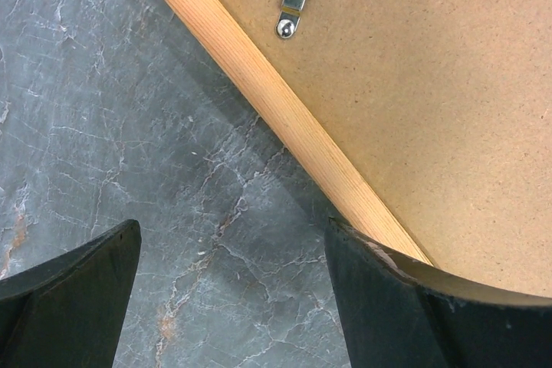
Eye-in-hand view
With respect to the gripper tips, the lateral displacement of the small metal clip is 1.0 inches to the right.
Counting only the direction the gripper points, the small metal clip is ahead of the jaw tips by 2.2 inches.
